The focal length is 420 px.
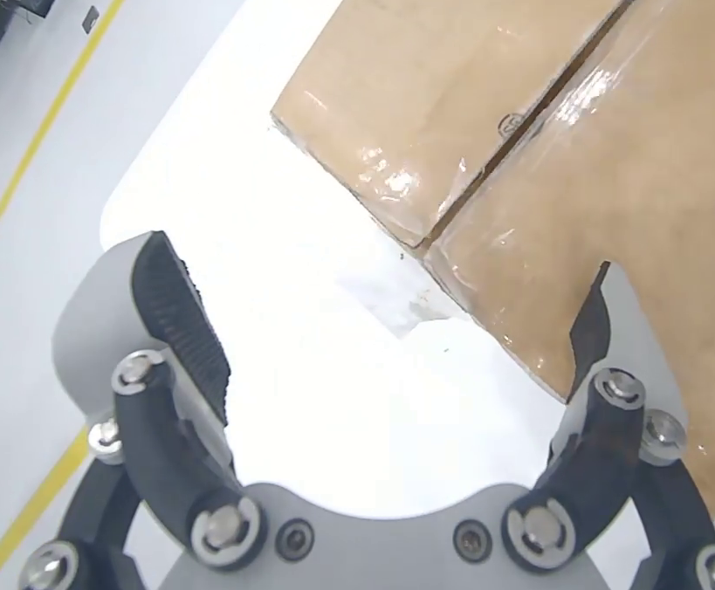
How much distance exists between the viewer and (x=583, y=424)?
79 mm

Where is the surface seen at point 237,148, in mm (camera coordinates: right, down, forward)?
(-135, -163, 459)

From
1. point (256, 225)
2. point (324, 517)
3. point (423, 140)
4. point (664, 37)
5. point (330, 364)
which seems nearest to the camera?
point (324, 517)

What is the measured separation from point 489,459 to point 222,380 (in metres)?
0.255

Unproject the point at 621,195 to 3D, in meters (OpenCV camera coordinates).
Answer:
(0.085, -0.031, 0.125)

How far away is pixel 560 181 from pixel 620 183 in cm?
1.8

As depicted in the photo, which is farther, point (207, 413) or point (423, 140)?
point (423, 140)

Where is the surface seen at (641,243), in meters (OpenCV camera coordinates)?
(0.088, -0.016, 0.121)

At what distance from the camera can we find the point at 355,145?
18.2 centimetres

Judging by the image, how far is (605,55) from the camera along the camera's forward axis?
0.126m

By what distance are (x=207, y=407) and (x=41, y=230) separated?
2388 millimetres

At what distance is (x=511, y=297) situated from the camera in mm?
136

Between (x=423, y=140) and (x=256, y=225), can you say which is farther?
(x=256, y=225)

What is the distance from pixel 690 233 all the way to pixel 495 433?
0.754 ft

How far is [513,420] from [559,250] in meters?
0.209

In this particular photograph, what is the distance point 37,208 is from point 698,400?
2530 millimetres

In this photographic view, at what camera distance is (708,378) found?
10.8 centimetres

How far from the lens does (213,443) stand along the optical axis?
0.092 metres

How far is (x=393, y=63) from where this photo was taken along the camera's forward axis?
0.173m

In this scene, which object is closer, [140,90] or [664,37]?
[664,37]

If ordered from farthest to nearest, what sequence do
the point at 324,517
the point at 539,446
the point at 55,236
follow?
the point at 55,236
the point at 539,446
the point at 324,517

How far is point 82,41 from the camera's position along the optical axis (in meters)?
1.898

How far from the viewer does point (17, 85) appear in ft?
7.320
